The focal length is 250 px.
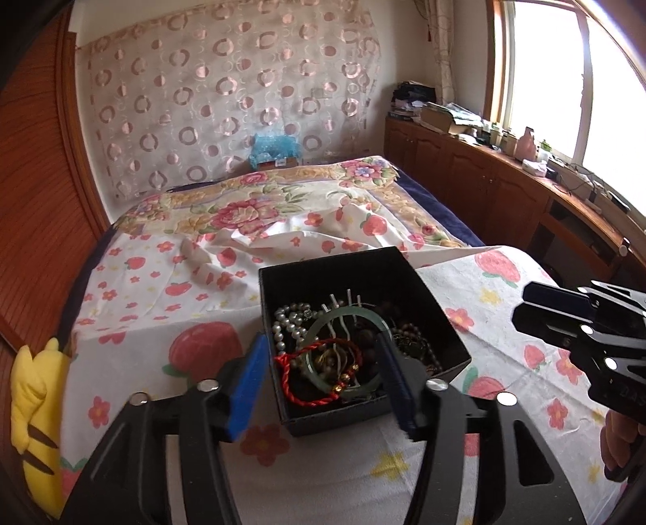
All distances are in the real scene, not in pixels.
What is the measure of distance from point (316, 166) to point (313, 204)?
380mm

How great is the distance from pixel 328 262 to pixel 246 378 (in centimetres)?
14.5

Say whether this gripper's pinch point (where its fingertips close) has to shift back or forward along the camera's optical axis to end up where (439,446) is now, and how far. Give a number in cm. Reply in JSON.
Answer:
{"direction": "back", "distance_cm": 8.2}

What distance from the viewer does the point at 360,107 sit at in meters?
1.667

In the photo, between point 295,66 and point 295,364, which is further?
point 295,66

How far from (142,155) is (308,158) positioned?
1.348m

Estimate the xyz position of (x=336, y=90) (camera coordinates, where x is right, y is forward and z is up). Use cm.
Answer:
(10.9, 152.6, 142.1)

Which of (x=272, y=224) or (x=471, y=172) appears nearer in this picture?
(x=272, y=224)

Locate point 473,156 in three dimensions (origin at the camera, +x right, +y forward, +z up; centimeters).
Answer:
(89.8, 115.4, 70.4)

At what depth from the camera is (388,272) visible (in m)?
0.227

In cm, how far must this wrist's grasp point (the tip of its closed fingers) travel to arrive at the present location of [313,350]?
6.8

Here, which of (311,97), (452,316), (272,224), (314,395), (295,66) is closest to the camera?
(314,395)

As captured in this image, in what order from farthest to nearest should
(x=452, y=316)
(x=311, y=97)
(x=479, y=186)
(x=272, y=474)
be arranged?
(x=311, y=97), (x=479, y=186), (x=452, y=316), (x=272, y=474)

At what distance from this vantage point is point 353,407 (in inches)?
4.80

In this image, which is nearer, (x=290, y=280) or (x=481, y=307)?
(x=290, y=280)

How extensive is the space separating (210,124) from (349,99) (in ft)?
3.517

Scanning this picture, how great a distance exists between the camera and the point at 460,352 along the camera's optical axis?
0.483ft

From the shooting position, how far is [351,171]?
3.968 feet

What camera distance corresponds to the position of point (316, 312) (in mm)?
224

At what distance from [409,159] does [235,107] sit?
1.392 metres

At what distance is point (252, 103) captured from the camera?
1.454m

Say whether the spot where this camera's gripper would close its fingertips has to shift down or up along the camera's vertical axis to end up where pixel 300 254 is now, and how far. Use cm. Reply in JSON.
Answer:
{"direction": "up", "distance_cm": 9.3}

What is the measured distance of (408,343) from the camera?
0.189 m

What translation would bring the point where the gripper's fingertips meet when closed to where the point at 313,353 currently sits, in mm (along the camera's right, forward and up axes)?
(-8, 63, -29)

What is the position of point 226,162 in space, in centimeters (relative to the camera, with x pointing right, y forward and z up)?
(-74.6, 167.8, 87.1)

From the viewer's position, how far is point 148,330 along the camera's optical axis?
0.217 m

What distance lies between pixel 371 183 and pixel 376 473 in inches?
46.58
